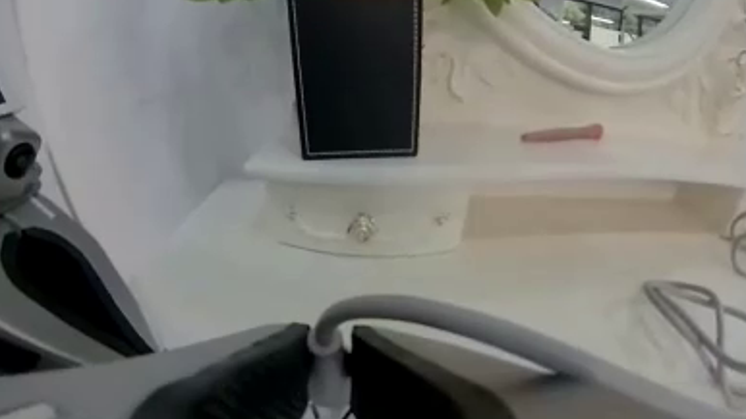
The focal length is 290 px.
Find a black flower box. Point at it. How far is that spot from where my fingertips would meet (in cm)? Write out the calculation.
Where the fingertips would meet: pixel (314, 318), depth ≈ 10.7 cm
Black flower box: pixel (356, 70), depth ≈ 19.1 cm
Forward = object depth − fingertip depth = 19.1 − 10.7 = 8.4 cm
Right of the fingertips ≈ 2.3 cm
Down from the fingertips ≈ -12.9 cm
Total distance = √(forward² + right² + down²) = √(8.4² + 2.3² + (-12.9)²) = 15.6 cm
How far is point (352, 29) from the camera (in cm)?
17.9
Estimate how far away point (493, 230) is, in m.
0.270
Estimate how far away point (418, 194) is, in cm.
22.5
